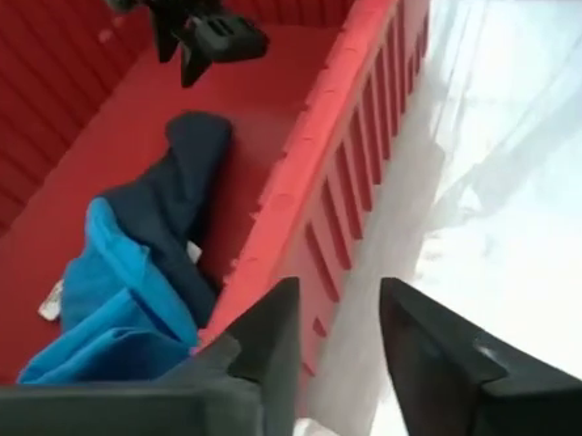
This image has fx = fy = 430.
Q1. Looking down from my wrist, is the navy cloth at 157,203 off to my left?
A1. yes

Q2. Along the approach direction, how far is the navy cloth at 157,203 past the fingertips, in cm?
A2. 27.6

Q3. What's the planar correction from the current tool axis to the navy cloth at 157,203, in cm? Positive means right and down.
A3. (-14.2, 5.9)

